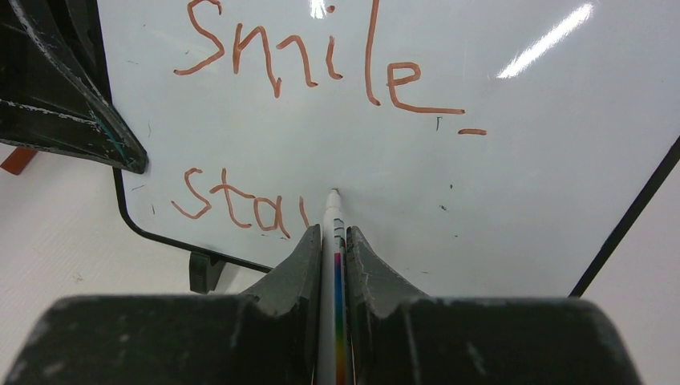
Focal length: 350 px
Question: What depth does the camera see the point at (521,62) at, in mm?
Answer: That's 149 mm.

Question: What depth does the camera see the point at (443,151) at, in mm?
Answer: That's 174 mm.

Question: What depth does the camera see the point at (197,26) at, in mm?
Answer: That's 173 mm.

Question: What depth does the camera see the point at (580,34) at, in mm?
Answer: That's 140 mm.

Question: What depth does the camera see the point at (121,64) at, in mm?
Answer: That's 192 mm.

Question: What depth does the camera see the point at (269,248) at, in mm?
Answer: That's 229 mm.

